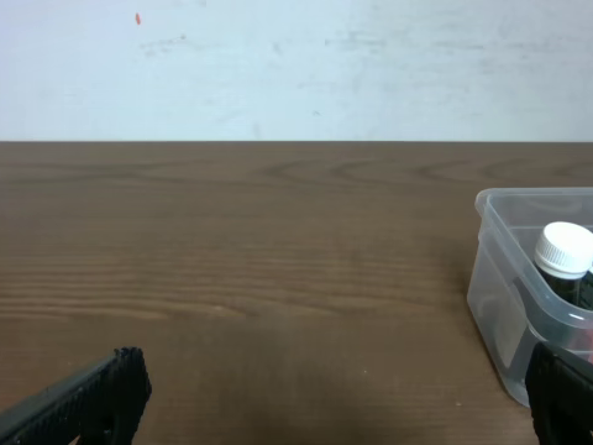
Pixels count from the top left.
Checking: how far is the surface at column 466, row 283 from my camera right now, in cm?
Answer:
35.1 cm
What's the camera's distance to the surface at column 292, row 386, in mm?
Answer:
274 mm
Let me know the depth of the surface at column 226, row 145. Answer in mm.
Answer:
605 mm
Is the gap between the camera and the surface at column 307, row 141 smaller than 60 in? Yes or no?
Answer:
Yes
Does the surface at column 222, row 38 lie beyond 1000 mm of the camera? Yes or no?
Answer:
No
